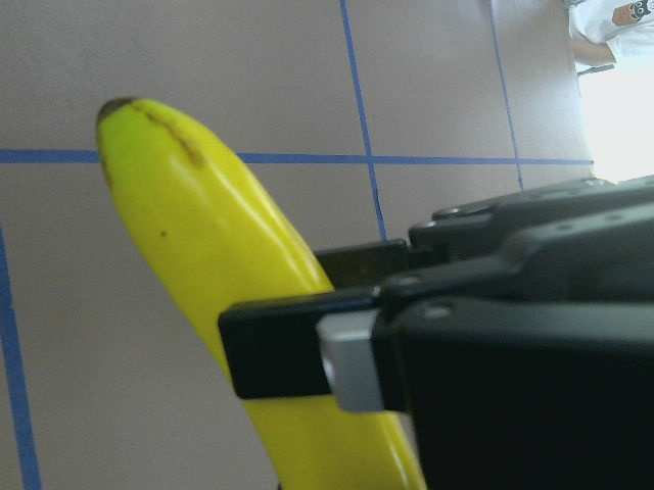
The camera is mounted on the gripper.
1. Compared with the surface at (175, 474), is the surface at (554, 321) closer to the camera?
1: Yes
2: No
1
2. From where this photo was taken, how far away is the surface at (585, 120)?
1: 221 centimetres
2: 436 centimetres
3: 112 centimetres
3
3. Which is the far one, the surface at (366, 23) or the surface at (279, 308)?
1: the surface at (279, 308)
2: the surface at (366, 23)
2
4. What's the difference between how far the surface at (423, 61) is and how far the surface at (348, 144) is from the camera?
1: 6 centimetres
2: 13 centimetres
3: 27 centimetres
4: 3 centimetres
2
5. The surface at (366, 23) is how far from the surface at (554, 321)?
1: 63 centimetres
2: 100 centimetres
1
